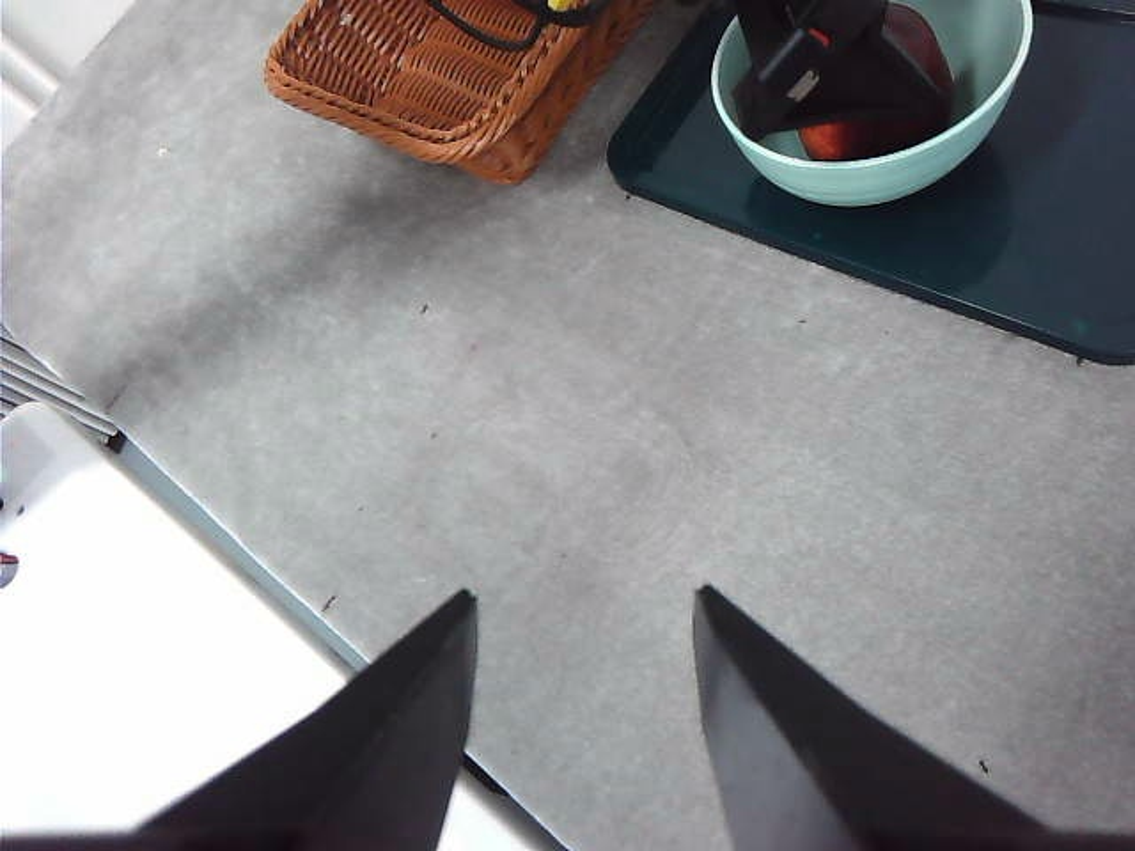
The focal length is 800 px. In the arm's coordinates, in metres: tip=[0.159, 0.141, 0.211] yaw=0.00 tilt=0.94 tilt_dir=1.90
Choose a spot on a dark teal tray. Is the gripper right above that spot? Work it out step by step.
Dark teal tray: at (1018, 243)
Going straight down, the gripper lands at: (797, 754)
Offset right in the picture ≈ 0.110 m
Offset up in the picture ≈ 0.185 m
Picture right, in the arm's axes = (cos(yaw), sin(yaw)) = (cos(0.00), sin(0.00)) = (1.000, 0.000)
Picture up, in the arm's axes = (-sin(yaw), cos(yaw)) = (0.000, 1.000)
Move = offset right × picture right + offset up × picture up = 0.110 × (1.000, 0.000) + 0.185 × (0.000, 1.000) = (0.110, 0.185) m
Target = tip + move = (0.159, 0.141) + (0.110, 0.185) = (0.269, 0.326) m
Distance to move = √(0.110² + 0.185²) = 0.215 m
Lined up (within 0.02 m)? 0.215 ≥ 0.02, so no
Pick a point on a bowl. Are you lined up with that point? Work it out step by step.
Bowl: at (983, 34)
Going straight down, the gripper lands at: (797, 754)
Offset right in the picture ≈ 0.111 m
Offset up in the picture ≈ 0.259 m
Picture right, in the arm's axes = (cos(yaw), sin(yaw)) = (cos(0.00), sin(0.00)) = (1.000, 0.000)
Picture up, in the arm's axes = (-sin(yaw), cos(yaw)) = (0.000, 1.000)
Move = offset right × picture right + offset up × picture up = 0.111 × (1.000, 0.000) + 0.259 × (0.000, 1.000) = (0.111, 0.259) m
Target = tip + move = (0.159, 0.141) + (0.111, 0.259) = (0.270, 0.400) m
Distance to move = √(0.111² + 0.259²) = 0.282 m
Lined up (within 0.02 m)? 0.282 ≥ 0.02, so no
